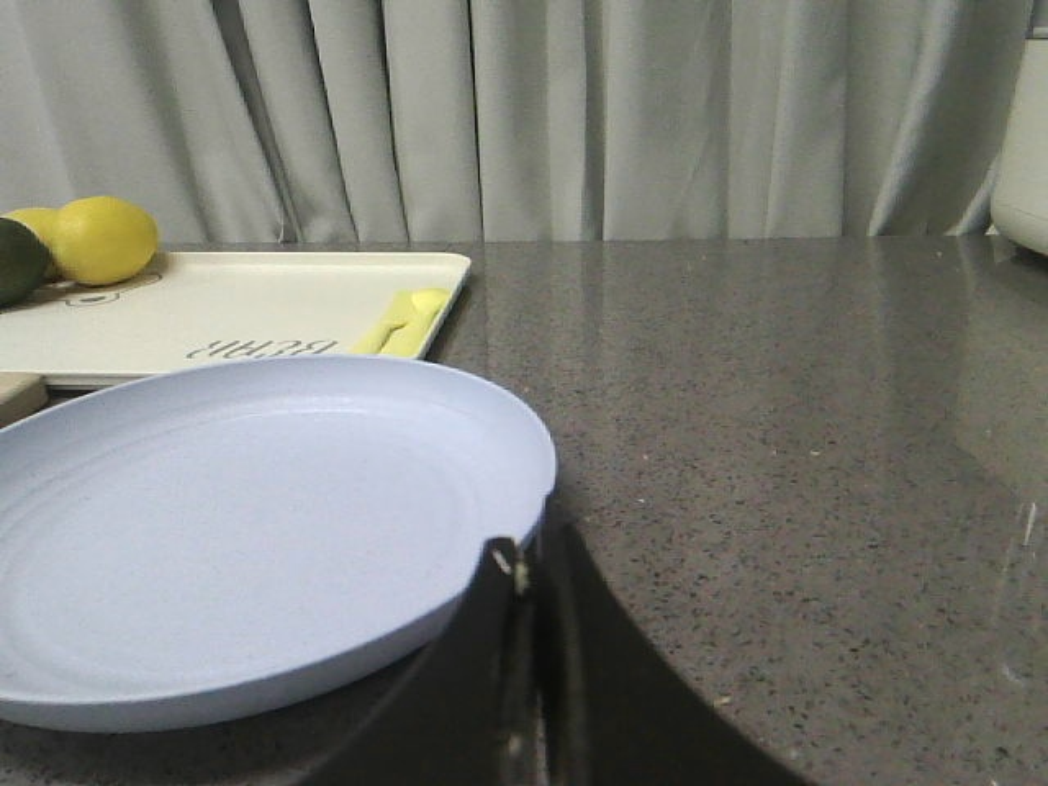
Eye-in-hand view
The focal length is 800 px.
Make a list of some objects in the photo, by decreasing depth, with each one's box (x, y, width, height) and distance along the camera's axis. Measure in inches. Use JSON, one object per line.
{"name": "gray curtain", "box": [0, 0, 1030, 242], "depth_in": 28.5}
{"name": "yellow lemon", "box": [51, 195, 108, 90], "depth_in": 23.7}
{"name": "yellow lemon", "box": [0, 206, 59, 74], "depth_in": 23.5}
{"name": "white cutting board", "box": [0, 251, 470, 139], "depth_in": 22.5}

